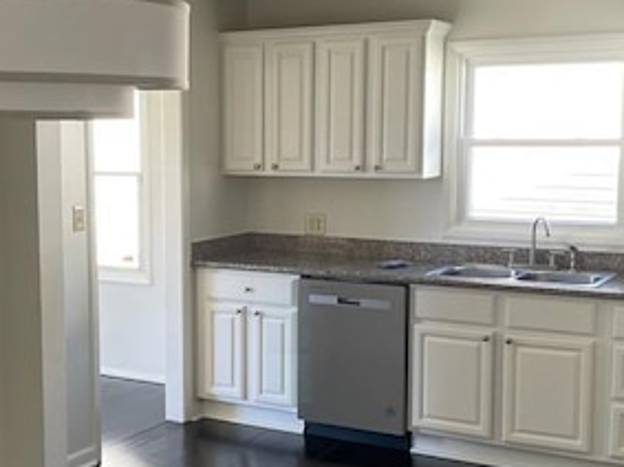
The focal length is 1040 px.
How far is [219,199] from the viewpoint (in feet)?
19.6

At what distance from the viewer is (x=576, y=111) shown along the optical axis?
215 inches

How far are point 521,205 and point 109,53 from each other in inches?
181

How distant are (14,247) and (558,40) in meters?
3.14

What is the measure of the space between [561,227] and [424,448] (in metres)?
1.33

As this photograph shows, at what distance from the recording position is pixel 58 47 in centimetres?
118

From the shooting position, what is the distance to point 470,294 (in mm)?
5023

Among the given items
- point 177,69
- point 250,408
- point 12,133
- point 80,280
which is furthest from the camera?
point 250,408

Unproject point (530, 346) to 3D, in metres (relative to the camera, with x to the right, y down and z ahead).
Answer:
(1.00, 0.53, 4.92)

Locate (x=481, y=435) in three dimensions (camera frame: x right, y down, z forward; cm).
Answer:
(80, 97, 506)

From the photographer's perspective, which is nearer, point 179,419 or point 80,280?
point 80,280

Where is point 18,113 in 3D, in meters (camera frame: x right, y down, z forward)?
(-0.36, -0.15, 1.27)

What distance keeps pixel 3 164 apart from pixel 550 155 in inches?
123

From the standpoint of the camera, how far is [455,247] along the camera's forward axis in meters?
5.74

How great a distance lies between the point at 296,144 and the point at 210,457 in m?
1.78

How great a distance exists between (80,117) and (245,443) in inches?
165

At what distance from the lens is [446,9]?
18.6ft

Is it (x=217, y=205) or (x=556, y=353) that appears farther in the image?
(x=217, y=205)

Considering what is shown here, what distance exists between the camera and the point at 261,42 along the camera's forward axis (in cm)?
579

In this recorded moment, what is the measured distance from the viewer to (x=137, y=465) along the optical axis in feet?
16.3

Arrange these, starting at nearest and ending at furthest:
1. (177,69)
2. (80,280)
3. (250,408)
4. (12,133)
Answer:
(177,69) → (12,133) → (80,280) → (250,408)

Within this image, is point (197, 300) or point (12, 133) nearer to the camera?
point (12, 133)

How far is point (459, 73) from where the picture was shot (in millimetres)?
5657
